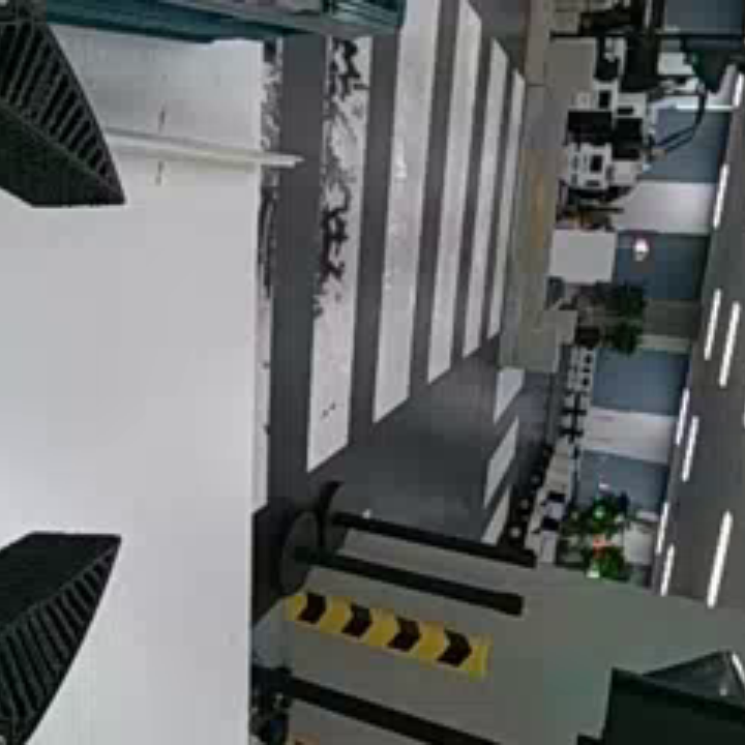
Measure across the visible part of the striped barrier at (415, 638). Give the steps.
Actual span ≈ 78.6 cm
Endpoints: (287, 600), (486, 660)
Span in the image = sqrt((486 - 287)^2 + (660 - 600)^2) = 208 px
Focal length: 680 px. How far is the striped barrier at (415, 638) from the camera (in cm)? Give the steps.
Distance from the camera = focal length * actual span / span in the image = 680 * 78.6 / 208 = 257.0 cm
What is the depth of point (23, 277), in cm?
38.5
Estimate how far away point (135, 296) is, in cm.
47.3
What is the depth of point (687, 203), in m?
12.58
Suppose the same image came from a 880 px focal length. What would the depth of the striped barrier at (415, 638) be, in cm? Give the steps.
Distance from the camera = focal length * actual span / span in the image = 880 * 78.6 / 208 = 332.5 cm
